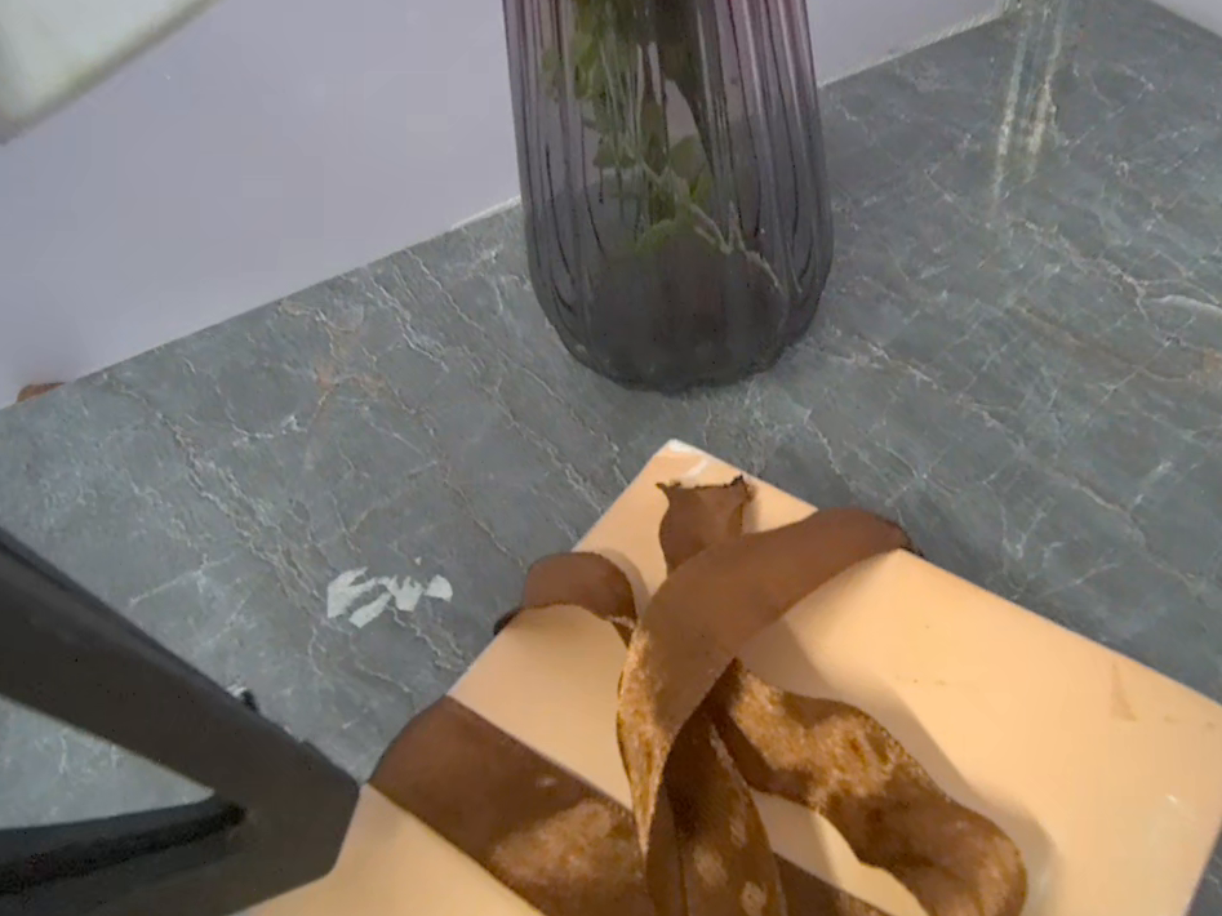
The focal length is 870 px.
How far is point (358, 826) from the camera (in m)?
0.149
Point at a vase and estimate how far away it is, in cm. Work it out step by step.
Position in the image: (665, 159)
Opposite edges: (513, 115), (814, 86)
Size in the image = √((814 - 513)² + (115 - 86)²) = 302 px
Real size ≈ 8.5 cm
Depth = focal length × real size / size in the image = 870 × 8.5 / 302 = 24.5 cm
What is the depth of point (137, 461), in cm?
30.7
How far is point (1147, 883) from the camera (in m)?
0.135
